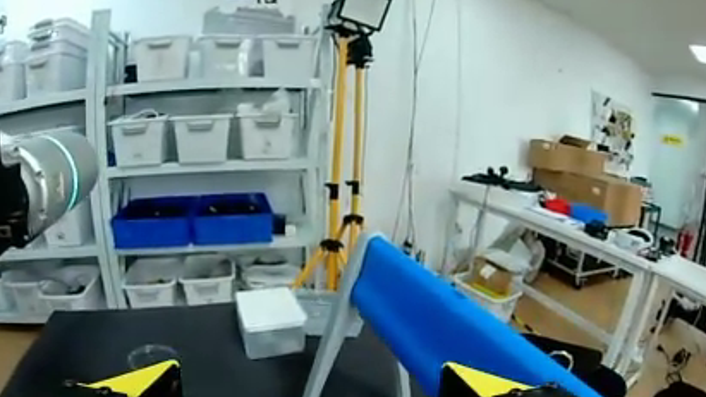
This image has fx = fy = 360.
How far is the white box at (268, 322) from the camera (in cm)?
59.6
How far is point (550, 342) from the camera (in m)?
0.869
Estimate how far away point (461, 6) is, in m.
2.320
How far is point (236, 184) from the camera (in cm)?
231.8
